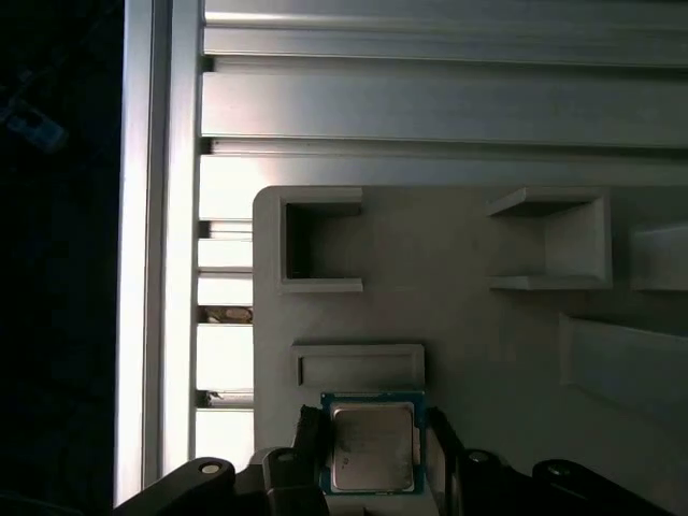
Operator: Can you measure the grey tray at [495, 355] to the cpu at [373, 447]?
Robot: approx. 78 mm
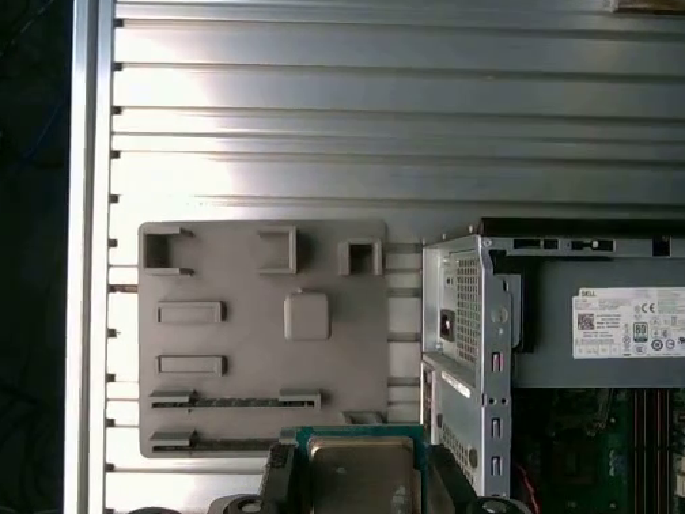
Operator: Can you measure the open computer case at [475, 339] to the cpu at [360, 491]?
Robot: approx. 208 mm
